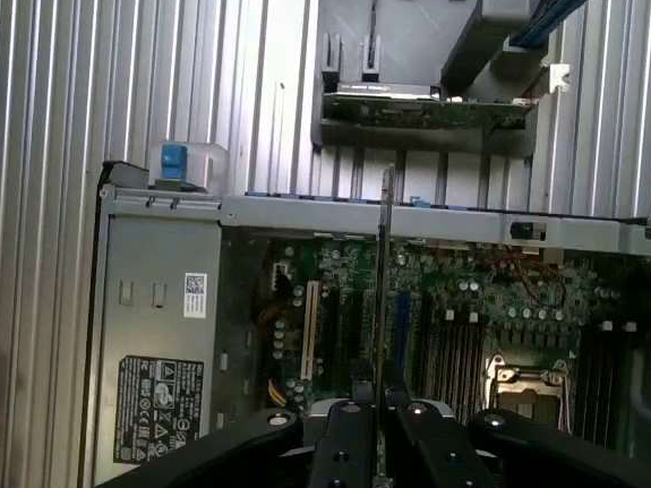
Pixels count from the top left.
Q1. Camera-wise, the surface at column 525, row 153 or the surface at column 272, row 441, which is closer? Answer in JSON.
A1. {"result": "surface at column 272, row 441"}

